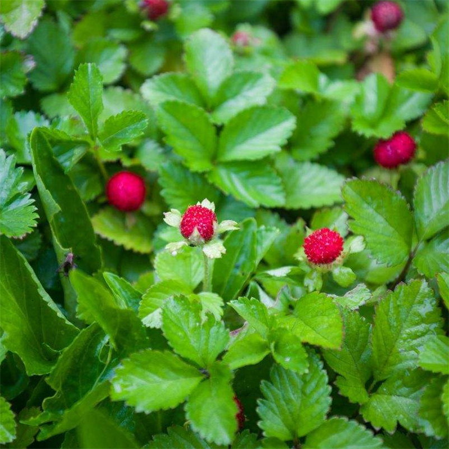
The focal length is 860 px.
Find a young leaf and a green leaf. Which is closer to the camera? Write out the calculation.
Young leaf: at (154, 380), depth ≈ 19.7 cm
Green leaf: at (63, 206), depth ≈ 23.6 cm
Comparison: 19.7 < 23.6
Answer: young leaf
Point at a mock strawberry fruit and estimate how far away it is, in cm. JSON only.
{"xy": [395, 150], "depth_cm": 26.5}
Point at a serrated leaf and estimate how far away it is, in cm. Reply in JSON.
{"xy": [403, 327], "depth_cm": 21.1}
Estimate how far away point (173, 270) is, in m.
0.227
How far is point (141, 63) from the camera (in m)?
0.294
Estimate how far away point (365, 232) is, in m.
0.227
